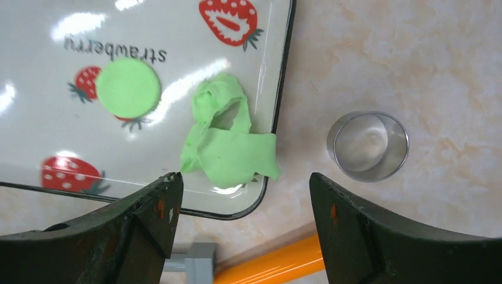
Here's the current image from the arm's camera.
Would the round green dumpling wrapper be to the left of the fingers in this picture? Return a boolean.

true

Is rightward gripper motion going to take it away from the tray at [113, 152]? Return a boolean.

true

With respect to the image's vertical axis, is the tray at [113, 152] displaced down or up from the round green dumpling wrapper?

down

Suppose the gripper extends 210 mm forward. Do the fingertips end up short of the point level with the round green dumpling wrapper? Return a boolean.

false

